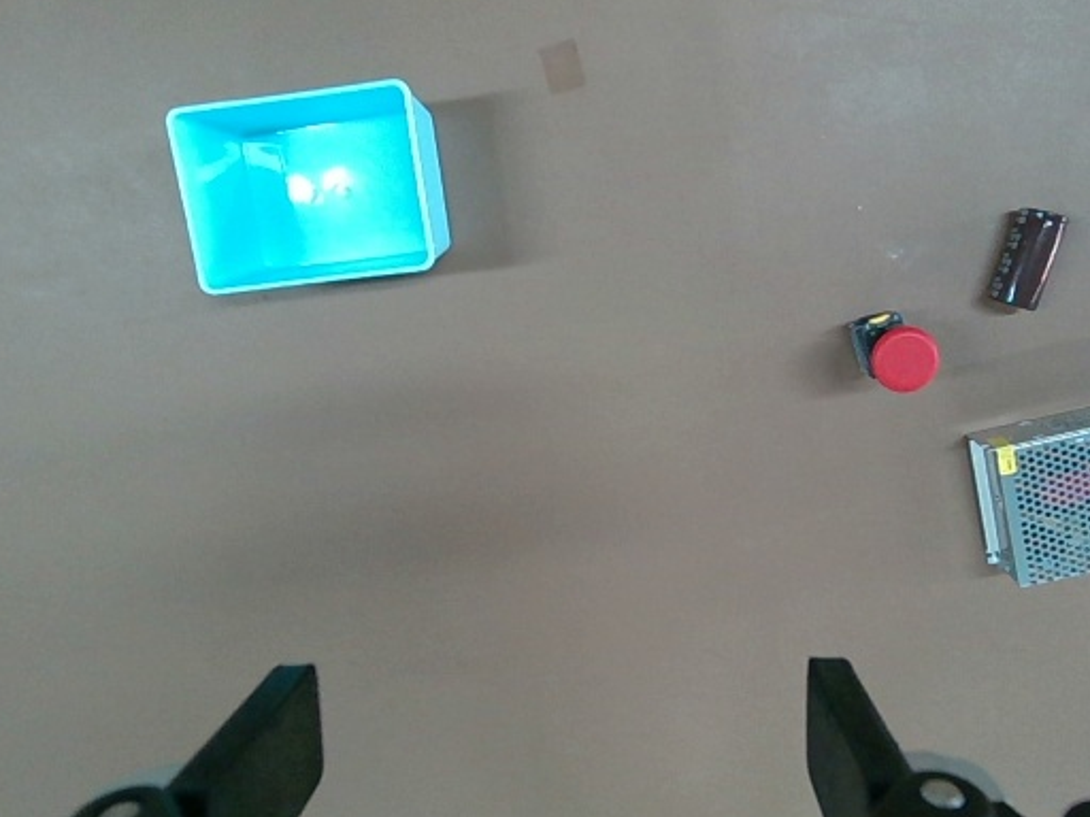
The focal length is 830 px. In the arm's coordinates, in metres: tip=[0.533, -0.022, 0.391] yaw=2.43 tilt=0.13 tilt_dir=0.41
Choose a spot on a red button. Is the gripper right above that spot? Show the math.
Red button: pixel (905, 362)
Going straight down, the gripper lands at: (637, 342)
Error right in the image ≈ 0.157 m
Error up in the image ≈ 0.000 m
Image right, in the arm's axes = (cos(yaw), sin(yaw)) = (cos(2.43), sin(2.43)) = (-0.757, 0.653)
Image up, in the arm's axes = (-sin(yaw), cos(yaw)) = (-0.653, -0.757)
Move = error right × image right + error up × image up = 0.157 × (-0.757, 0.653) + 0.000 × (-0.653, -0.757) = (-0.119, 0.103) m
New position = tip + move = (0.533, -0.022) + (-0.119, 0.103) = (0.414, 0.081) m
Distance to move = √((-0.119)² + 0.103²) = 0.157 m
Lined up (within 0.02 m)? 0.157 ≥ 0.02, so no
